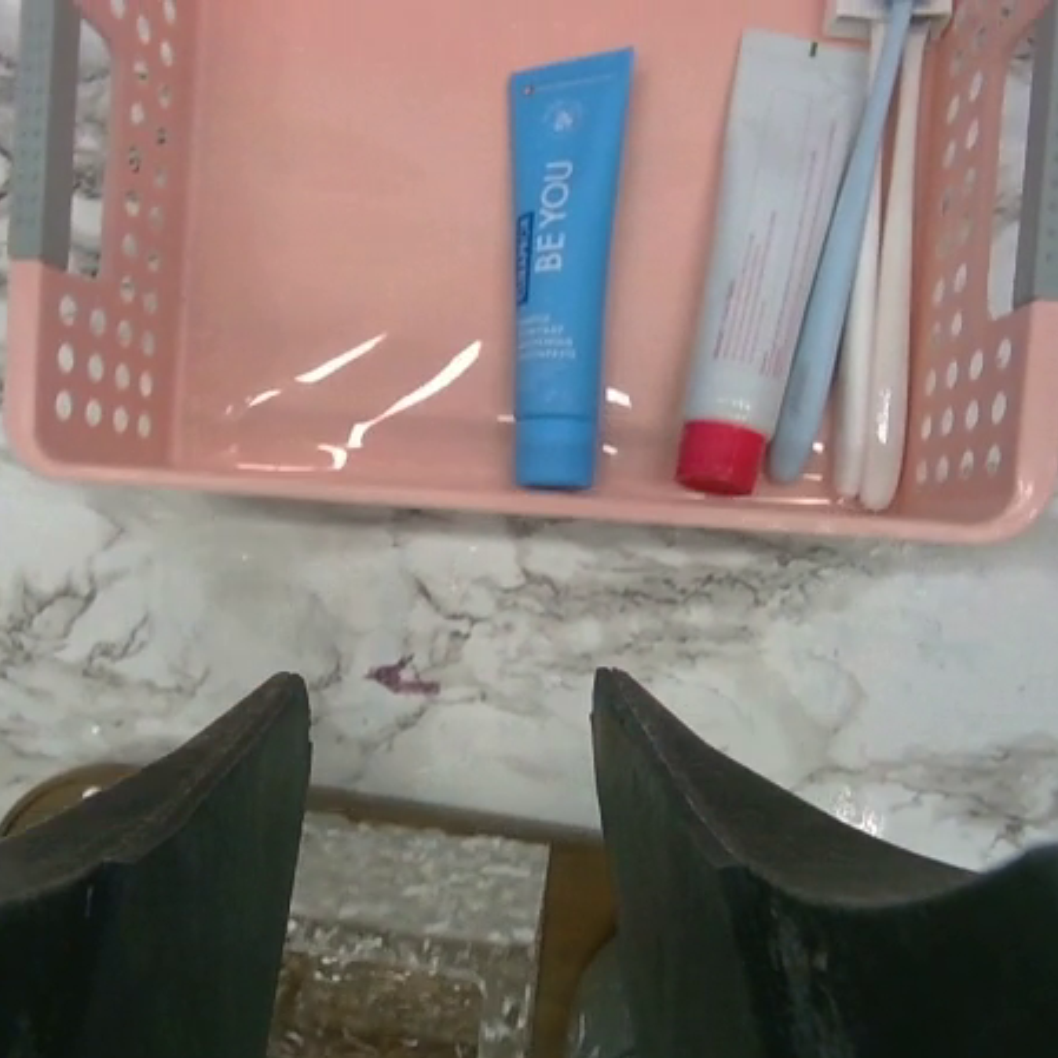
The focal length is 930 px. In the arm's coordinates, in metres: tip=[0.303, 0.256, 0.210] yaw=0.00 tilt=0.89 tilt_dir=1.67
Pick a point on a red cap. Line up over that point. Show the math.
Red cap: at (722, 458)
Going straight down, the gripper lands at: (538, 634)
Offset right in the picture ~ 0.063 m
Offset up in the picture ~ 0.058 m
Picture right, in the arm's axes = (cos(yaw), sin(yaw)) = (cos(0.00), sin(0.00)) = (1.000, 0.000)
Picture up, in the arm's axes = (-sin(yaw), cos(yaw)) = (0.000, 1.000)
Move = offset right * picture right + offset up * picture up = 0.063 * (1.000, 0.000) + 0.058 * (0.000, 1.000) = (0.063, 0.058) m
Target = tip + move = (0.303, 0.256) + (0.063, 0.058) = (0.366, 0.314) m
Length of the move = sqrt(0.063**2 + 0.058**2) = 0.086 m
Already lined up (within 0.02 m)? 0.086 >= 0.02, so no
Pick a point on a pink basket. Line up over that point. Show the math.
Pink basket: at (314, 260)
Going straight down, the gripper lands at: (538, 634)
Offset right in the picture ~ -0.080 m
Offset up in the picture ~ 0.140 m
Picture right, in the arm's axes = (cos(yaw), sin(yaw)) = (cos(0.00), sin(0.00)) = (1.000, 0.000)
Picture up, in the arm's axes = (-sin(yaw), cos(yaw)) = (0.000, 1.000)
Move = offset right * picture right + offset up * picture up = -0.080 * (1.000, 0.000) + 0.140 * (0.000, 1.000) = (-0.080, 0.140) m
Target = tip + move = (0.303, 0.256) + (-0.080, 0.140) = (0.223, 0.396) m
Length of the move = sqrt((-0.080)**2 + 0.140**2) = 0.161 m
Already lined up (within 0.02 m)? 0.161 >= 0.02, so no
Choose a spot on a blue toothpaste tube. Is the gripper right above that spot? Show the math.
Blue toothpaste tube: at (569, 260)
Going straight down, the gripper lands at: (538, 634)
Offset right in the picture ~ 0.016 m
Offset up in the picture ~ 0.125 m
Picture right, in the arm's axes = (cos(yaw), sin(yaw)) = (cos(0.00), sin(0.00)) = (1.000, 0.000)
Picture up, in the arm's axes = (-sin(yaw), cos(yaw)) = (0.000, 1.000)
Move = offset right * picture right + offset up * picture up = 0.016 * (1.000, 0.000) + 0.125 * (0.000, 1.000) = (0.016, 0.125) m
Target = tip + move = (0.303, 0.256) + (0.016, 0.125) = (0.319, 0.381) m
Length of the move = sqrt(0.016**2 + 0.125**2) = 0.126 m
Lined up (within 0.02 m)? 0.126 >= 0.02, so no
